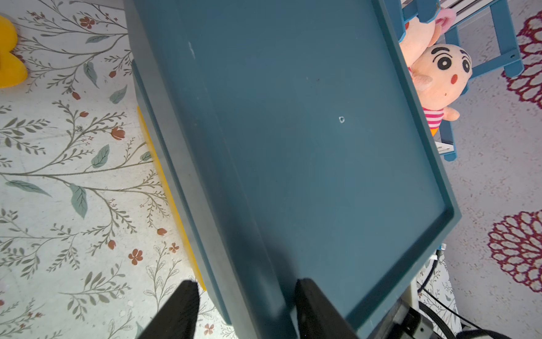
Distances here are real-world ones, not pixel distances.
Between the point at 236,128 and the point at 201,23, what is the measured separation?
4.8 centimetres

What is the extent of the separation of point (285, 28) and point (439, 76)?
405 millimetres

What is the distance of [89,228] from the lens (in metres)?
0.221

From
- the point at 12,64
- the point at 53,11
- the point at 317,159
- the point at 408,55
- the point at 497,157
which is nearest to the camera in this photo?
the point at 317,159

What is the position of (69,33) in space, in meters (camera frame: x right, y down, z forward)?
(-0.255, -0.161, 0.240)

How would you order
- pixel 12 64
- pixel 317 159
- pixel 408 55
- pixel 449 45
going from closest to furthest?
pixel 317 159 → pixel 12 64 → pixel 408 55 → pixel 449 45

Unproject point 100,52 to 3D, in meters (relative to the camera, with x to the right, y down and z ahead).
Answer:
(-0.225, -0.145, 0.255)

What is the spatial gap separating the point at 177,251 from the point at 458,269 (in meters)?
0.739

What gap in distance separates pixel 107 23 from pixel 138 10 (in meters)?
0.275

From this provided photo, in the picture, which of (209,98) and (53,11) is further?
(53,11)

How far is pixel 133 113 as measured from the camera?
0.864 ft

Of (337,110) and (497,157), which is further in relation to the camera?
(497,157)

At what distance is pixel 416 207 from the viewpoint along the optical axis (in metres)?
0.157

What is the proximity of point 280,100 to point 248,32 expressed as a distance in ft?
0.117

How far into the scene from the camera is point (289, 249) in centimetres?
9.8

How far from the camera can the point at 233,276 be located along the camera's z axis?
85mm

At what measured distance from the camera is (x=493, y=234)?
55.4 cm

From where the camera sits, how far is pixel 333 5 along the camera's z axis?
0.144m

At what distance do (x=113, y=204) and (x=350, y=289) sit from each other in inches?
10.49

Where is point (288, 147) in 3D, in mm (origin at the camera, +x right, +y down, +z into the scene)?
(8, -11, 108)

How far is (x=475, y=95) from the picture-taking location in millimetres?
554

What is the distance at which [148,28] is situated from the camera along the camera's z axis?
83 millimetres

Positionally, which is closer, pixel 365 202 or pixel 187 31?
pixel 187 31
